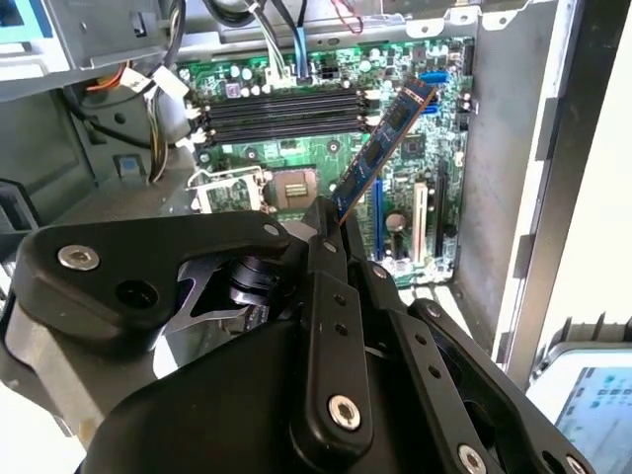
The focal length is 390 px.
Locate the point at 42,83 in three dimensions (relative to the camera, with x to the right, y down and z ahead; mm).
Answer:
(-163, -92, 231)

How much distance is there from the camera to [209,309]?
10.2 centimetres

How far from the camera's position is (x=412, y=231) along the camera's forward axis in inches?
15.48

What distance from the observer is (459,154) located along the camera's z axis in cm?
35.3

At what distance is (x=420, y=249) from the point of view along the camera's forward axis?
39.8cm

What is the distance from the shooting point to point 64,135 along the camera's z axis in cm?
34.1

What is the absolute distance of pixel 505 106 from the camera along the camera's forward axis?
0.917 ft

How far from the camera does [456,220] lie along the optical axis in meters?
0.392

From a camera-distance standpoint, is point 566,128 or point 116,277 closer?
point 116,277

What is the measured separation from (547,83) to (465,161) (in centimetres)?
17.6

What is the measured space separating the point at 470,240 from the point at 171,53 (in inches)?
11.95

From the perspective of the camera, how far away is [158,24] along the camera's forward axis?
0.296 metres

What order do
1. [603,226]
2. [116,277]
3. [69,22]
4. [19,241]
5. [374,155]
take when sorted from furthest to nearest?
[603,226]
[19,241]
[69,22]
[374,155]
[116,277]

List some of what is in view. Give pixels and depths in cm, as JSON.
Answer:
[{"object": "ram", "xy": [385, 149], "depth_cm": 14.6}]

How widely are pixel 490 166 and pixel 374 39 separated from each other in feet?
0.458

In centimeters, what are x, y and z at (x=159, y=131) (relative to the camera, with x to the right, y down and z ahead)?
(-13.8, -9.3, 34.5)

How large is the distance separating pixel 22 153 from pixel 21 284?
0.973 ft

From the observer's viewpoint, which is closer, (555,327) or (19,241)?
(19,241)
